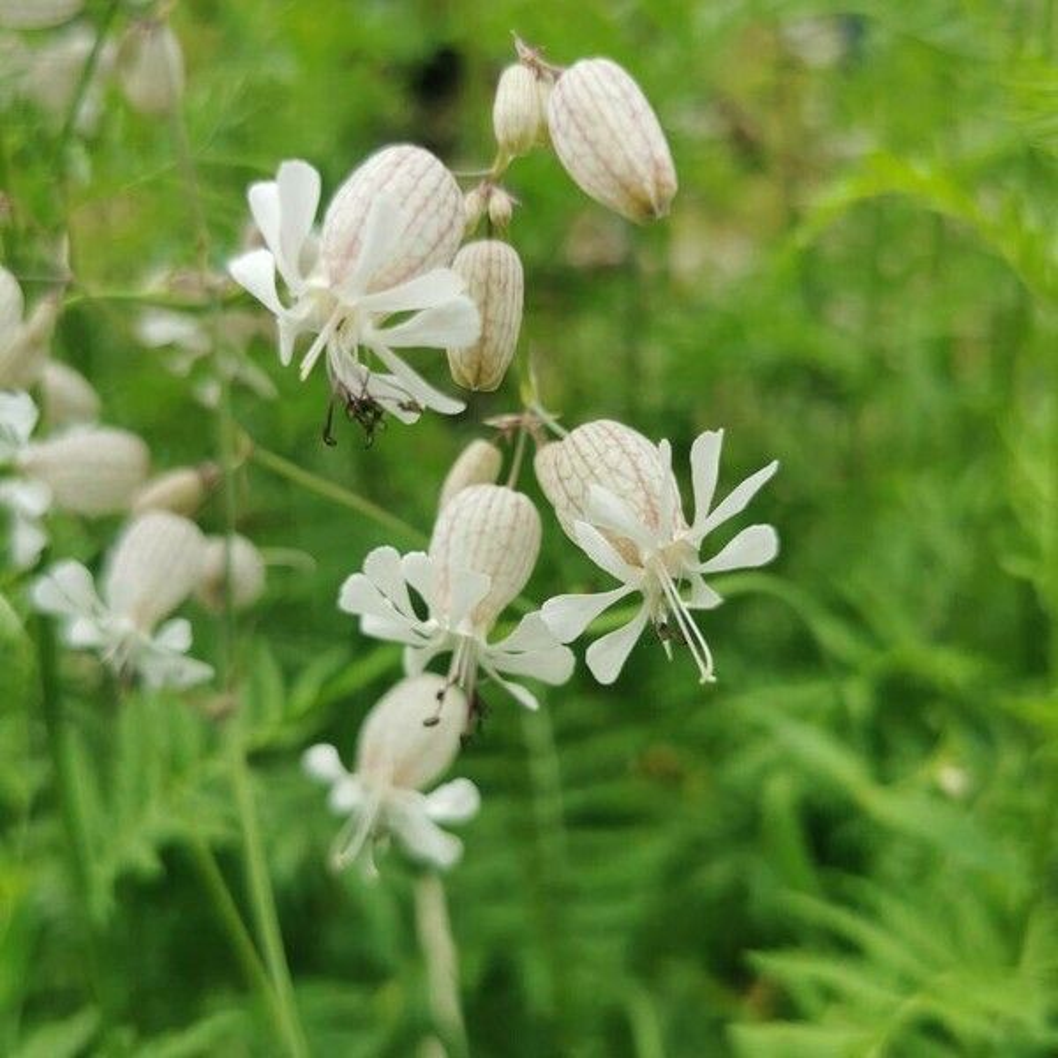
- how long the seed capsule at (610, 140) is? Measure in mm. Just the number.
= 14
- How far does the drooping flower at (364, 275) lie from the point of view of this shot? Measure in mm. Just the number.
= 223
- How far into the scene is the flower petal at (436, 327), counting from the camera? Measure in mm. Just the number.
= 217
- Give me the width of the seed capsule at (610, 140), please. Measure in mm. Just the number.
= 9
